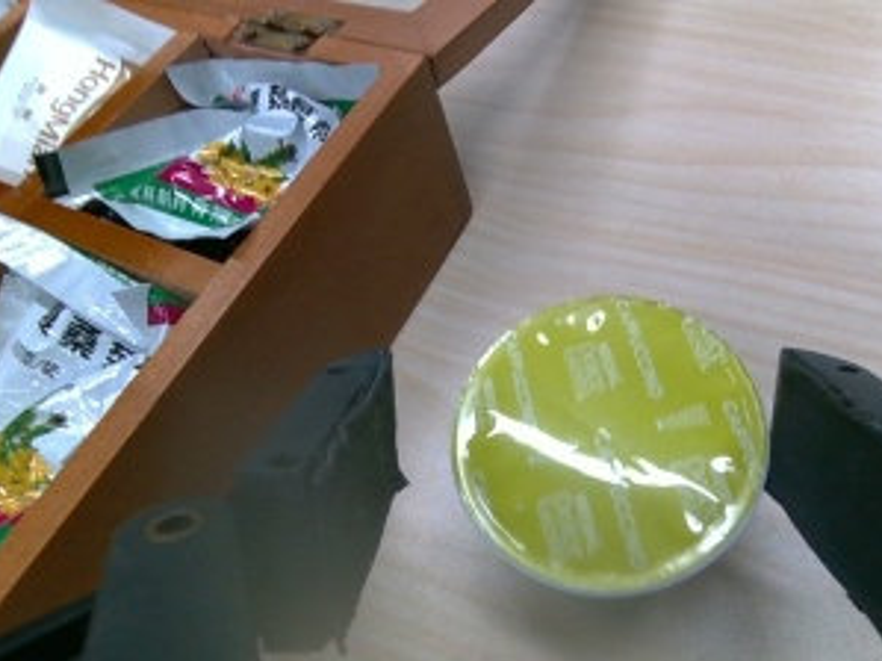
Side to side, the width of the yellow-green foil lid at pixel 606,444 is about 4.4 centimetres.
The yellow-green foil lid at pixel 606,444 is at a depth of 8.9 centimetres.
